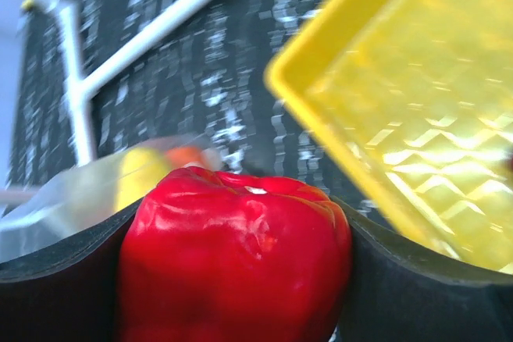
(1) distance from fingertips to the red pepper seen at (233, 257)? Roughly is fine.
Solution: Estimated at 6 cm.
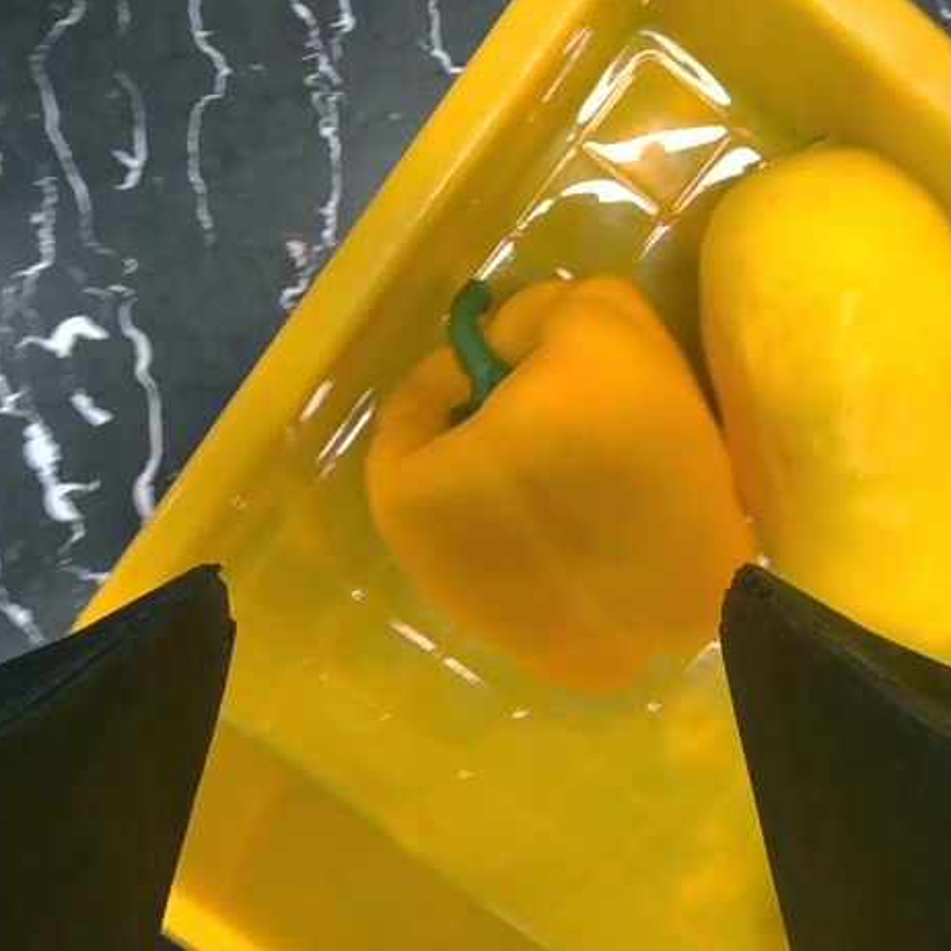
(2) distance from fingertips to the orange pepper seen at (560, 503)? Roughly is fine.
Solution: Estimated at 3 cm.
